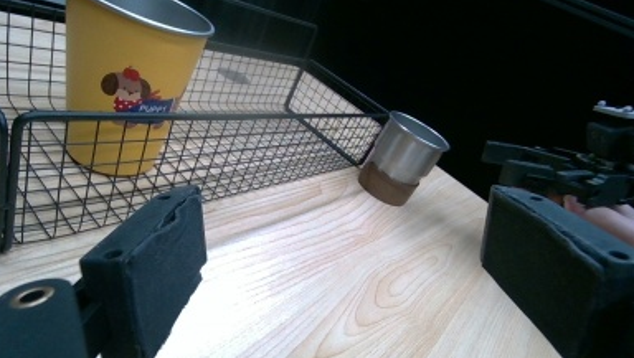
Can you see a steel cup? yes
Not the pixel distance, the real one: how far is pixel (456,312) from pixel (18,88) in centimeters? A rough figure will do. approximately 40 cm
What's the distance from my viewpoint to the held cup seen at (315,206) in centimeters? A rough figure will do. I can't find the held cup in this picture.
